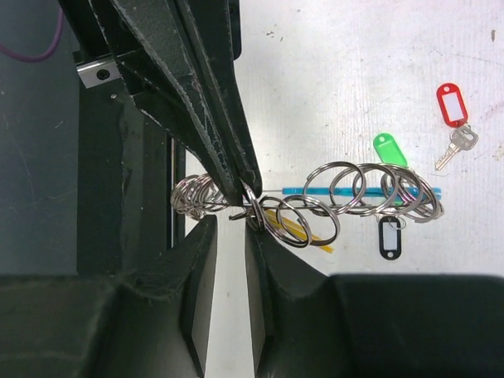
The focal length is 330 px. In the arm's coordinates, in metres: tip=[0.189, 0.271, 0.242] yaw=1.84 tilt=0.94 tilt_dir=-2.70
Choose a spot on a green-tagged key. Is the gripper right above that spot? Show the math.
Green-tagged key: pixel (385, 144)
Where the gripper would land: (278, 208)
Error right in the picture ~ 0.118 m
Error up in the picture ~ 0.072 m
Picture right, in the arm's axes = (cos(yaw), sin(yaw)) = (cos(1.84), sin(1.84)) = (-0.266, 0.964)
Picture up, in the arm's axes = (-sin(yaw), cos(yaw)) = (-0.964, -0.266)
Move = error right * picture right + error up * picture up = 0.118 * (-0.266, 0.964) + 0.072 * (-0.964, -0.266) = (-0.101, 0.095) m
New position = tip + move = (0.189, 0.271) + (-0.101, 0.095) = (0.088, 0.366) m
Distance to move = sqrt((-0.101)**2 + 0.095**2) = 0.139 m
Lined up (within 0.02 m)? 0.139 >= 0.02, so no
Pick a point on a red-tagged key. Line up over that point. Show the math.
Red-tagged key: pixel (449, 96)
Where the gripper would land: (278, 208)
Error right in the picture ~ 0.185 m
Error up in the picture ~ 0.122 m
Picture right, in the arm's axes = (cos(yaw), sin(yaw)) = (cos(1.84), sin(1.84)) = (-0.266, 0.964)
Picture up, in the arm's axes = (-sin(yaw), cos(yaw)) = (-0.964, -0.266)
Move = error right * picture right + error up * picture up = 0.185 * (-0.266, 0.964) + 0.122 * (-0.964, -0.266) = (-0.167, 0.146) m
New position = tip + move = (0.189, 0.271) + (-0.167, 0.146) = (0.022, 0.417) m
Distance to move = sqrt((-0.167)**2 + 0.146**2) = 0.222 m
Lined up before the move (within 0.02 m)? 0.222 >= 0.02, so no
